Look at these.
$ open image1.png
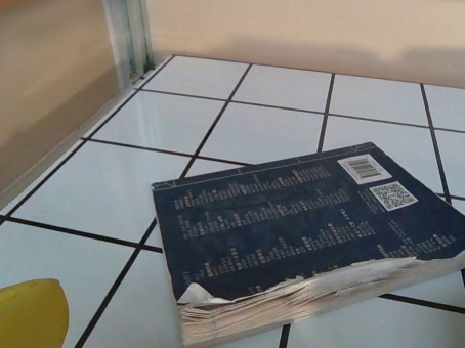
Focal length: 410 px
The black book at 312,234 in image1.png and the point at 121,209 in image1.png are 5.3 inches apart.
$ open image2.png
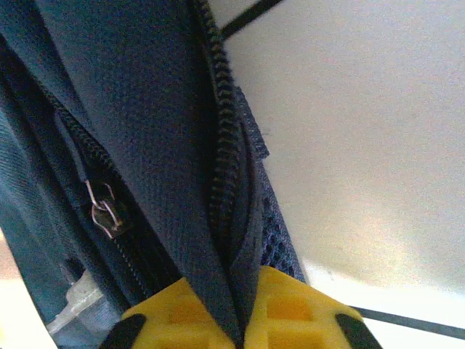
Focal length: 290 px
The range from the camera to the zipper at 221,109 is 2.8 inches.
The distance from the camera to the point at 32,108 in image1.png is 15.3 inches.
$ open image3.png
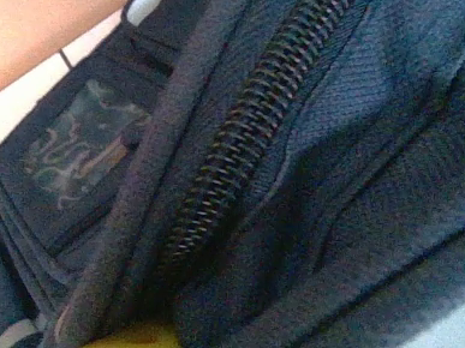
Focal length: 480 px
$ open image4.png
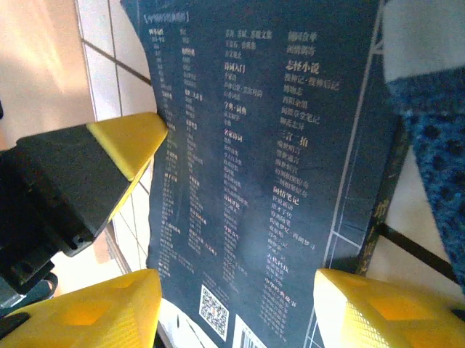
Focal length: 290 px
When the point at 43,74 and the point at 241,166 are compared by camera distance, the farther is the point at 43,74.
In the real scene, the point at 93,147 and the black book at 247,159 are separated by 3.2 inches, point to point.
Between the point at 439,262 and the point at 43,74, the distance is 16.7 inches.
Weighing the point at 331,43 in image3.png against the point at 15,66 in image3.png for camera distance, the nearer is the point at 331,43 in image3.png.
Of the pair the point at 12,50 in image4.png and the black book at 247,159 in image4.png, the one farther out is the point at 12,50 in image4.png.
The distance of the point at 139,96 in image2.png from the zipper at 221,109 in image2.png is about 0.8 inches.
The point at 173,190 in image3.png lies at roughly 3.1 inches from the camera.
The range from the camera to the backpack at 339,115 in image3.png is 3.5 inches.
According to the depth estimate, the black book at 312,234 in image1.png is 9.9 inches from the camera.
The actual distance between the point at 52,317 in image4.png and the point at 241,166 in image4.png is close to 2.9 inches.
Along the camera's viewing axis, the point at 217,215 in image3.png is 3.2 inches out.
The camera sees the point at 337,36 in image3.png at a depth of 3.5 inches.
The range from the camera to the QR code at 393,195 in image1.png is 10.9 inches.
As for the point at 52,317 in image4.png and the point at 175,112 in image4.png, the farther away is the point at 175,112 in image4.png.
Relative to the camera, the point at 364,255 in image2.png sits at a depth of 3.4 inches.
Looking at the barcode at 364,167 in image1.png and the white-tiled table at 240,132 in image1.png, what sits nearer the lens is the barcode.
